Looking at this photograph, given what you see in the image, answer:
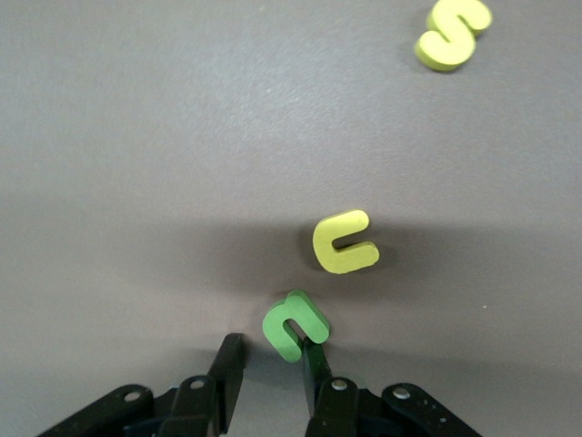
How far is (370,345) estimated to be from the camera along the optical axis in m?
0.15

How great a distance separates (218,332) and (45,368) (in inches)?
3.44

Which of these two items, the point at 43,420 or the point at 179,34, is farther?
the point at 43,420

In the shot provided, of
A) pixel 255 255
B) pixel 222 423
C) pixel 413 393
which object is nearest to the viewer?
pixel 413 393

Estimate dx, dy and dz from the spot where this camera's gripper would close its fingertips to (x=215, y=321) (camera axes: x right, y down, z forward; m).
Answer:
(-0.025, -0.018, -0.008)

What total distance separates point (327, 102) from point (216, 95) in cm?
4.5

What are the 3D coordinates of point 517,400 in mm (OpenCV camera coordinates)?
(97, 77, 152)

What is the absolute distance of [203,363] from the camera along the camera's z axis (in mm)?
160

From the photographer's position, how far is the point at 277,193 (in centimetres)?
14.7

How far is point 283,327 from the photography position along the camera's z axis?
147 mm

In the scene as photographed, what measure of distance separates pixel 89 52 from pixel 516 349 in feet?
0.72

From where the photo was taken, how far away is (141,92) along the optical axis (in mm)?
145

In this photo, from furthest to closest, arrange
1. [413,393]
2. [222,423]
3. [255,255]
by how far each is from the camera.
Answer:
[255,255]
[222,423]
[413,393]

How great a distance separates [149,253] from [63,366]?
0.236ft

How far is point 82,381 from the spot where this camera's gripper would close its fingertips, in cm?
9.1

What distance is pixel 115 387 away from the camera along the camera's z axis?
165 mm

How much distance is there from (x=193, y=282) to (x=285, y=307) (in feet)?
0.14

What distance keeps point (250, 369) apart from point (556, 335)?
13.2cm

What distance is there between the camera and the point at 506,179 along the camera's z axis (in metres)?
0.14

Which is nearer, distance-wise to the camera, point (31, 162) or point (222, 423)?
point (222, 423)

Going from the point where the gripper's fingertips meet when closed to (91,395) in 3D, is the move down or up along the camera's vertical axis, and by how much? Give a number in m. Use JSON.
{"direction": "down", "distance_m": 0.020}

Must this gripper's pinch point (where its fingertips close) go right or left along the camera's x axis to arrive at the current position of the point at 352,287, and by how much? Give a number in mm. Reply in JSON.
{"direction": "right", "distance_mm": 35}

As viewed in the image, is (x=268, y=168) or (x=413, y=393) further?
(x=268, y=168)

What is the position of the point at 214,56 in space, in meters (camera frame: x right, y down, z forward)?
(-0.032, -0.067, 0.141)

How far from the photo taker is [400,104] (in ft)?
0.46

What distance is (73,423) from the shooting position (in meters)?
0.10

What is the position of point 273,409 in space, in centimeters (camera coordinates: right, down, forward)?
(-0.9, 8.5, 16.0)
